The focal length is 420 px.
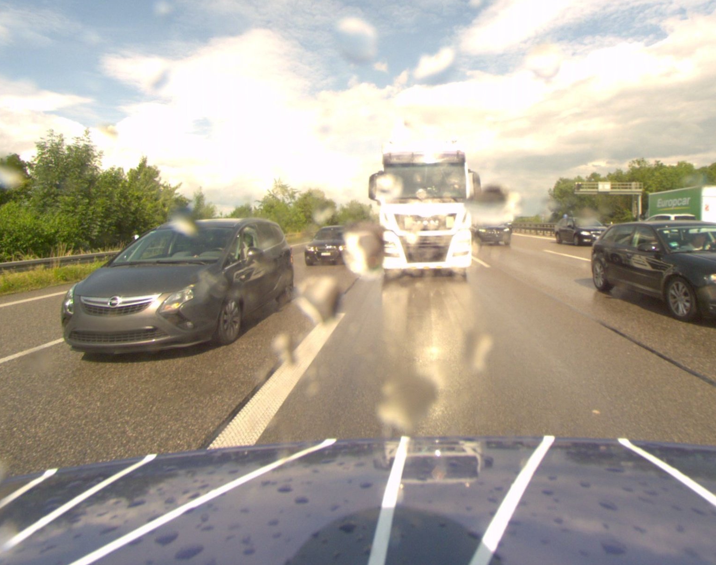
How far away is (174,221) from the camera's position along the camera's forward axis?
1061 inches

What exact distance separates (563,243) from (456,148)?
13.3m

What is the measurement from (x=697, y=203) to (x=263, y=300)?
1170 inches

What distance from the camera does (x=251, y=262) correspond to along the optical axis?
20.8 feet

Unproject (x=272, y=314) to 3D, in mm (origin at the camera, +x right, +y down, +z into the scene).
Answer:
(-1493, 537, 8186)

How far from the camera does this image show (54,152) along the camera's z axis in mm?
18854

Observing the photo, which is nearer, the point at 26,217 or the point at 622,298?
the point at 622,298

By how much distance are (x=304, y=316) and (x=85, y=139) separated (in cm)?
1837

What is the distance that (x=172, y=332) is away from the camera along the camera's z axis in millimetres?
4925

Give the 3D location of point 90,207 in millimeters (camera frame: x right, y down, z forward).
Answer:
(-11323, -3360, 19503)

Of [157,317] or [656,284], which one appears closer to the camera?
[157,317]

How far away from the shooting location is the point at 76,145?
759 inches

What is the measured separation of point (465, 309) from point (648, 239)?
4.26 metres

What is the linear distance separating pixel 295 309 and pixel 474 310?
3.43 metres

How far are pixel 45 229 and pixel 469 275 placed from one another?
15.8m

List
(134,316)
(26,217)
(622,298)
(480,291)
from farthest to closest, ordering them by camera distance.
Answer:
1. (26,217)
2. (480,291)
3. (622,298)
4. (134,316)

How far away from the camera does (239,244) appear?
6.55 metres

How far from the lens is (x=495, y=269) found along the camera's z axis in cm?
1298

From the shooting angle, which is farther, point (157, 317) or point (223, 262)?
point (223, 262)

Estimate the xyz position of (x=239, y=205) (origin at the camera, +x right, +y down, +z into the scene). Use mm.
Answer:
(-11041, -7599, 41900)

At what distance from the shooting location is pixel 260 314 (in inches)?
279

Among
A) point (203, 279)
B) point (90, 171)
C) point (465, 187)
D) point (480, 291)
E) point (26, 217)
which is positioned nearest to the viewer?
point (203, 279)

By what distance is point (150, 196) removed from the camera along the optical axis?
28.3 metres
